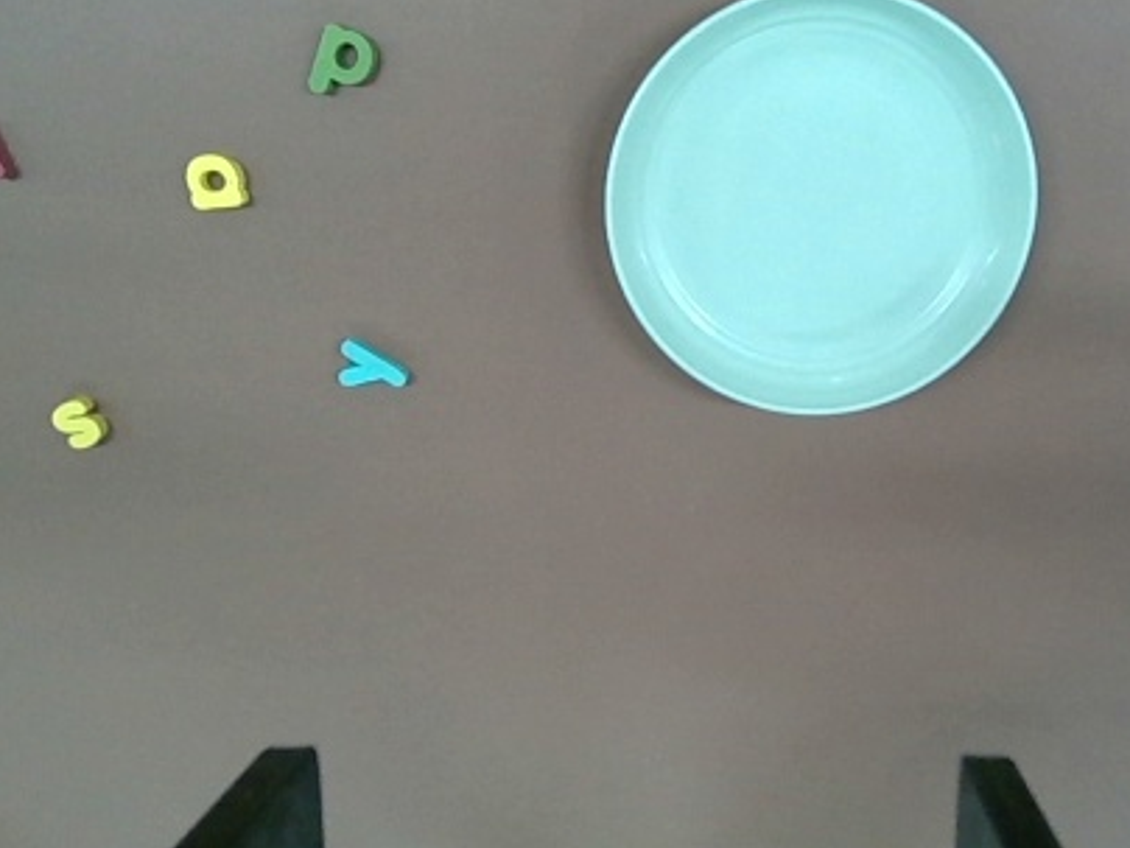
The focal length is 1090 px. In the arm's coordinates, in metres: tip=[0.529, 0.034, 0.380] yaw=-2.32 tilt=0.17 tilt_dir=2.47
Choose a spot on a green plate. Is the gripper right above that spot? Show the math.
Green plate: at (820, 197)
Where the gripper would land: (678, 289)
Error right in the image ≈ 0.068 m
Error up in the image ≈ 0.043 m
Image right, in the arm's axes = (cos(yaw), sin(yaw)) = (cos(-2.32), sin(-2.32)) = (-0.681, -0.732)
Image up, in the arm's axes = (-sin(yaw), cos(yaw)) = (0.732, -0.681)
Move = error right * image right + error up * image up = 0.068 * (-0.681, -0.732) + 0.043 * (0.732, -0.681) = (-0.015, -0.079) m
Target = tip + move = (0.529, 0.034) + (-0.015, -0.079) = (0.514, -0.045) m
Distance to move = sqrt((-0.015)^2 + (-0.079)^2) = 0.080 m
Lined up (within 0.02 m)? 0.080 >= 0.02, so no
